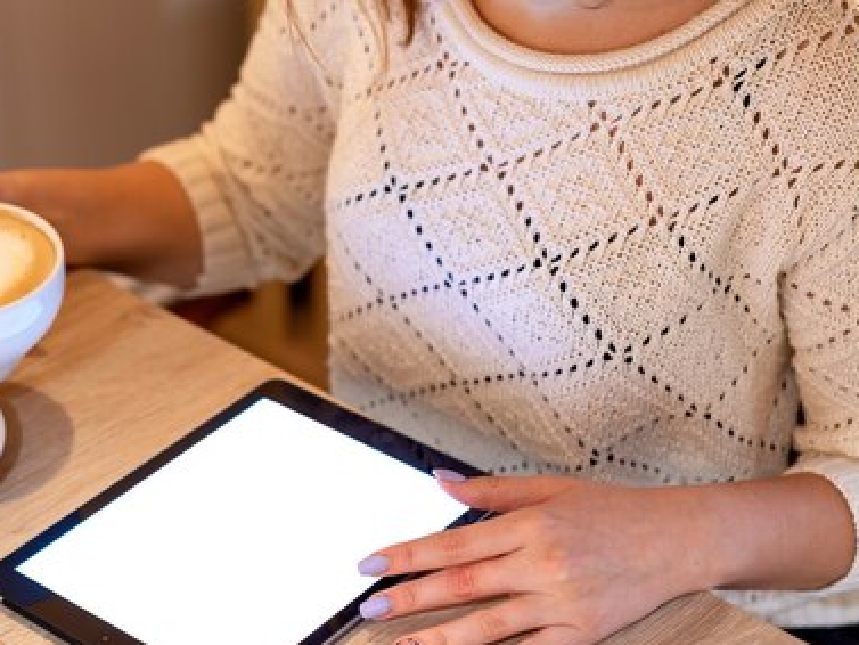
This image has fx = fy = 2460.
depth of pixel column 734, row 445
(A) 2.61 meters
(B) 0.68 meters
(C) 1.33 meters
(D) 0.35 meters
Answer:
C
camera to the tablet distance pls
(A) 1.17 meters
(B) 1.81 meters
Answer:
A
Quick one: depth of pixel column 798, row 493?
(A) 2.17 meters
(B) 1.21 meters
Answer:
B
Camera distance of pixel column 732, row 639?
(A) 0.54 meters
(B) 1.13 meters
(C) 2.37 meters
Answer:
B
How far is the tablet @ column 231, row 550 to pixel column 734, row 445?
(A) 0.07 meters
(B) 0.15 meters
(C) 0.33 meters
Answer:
C
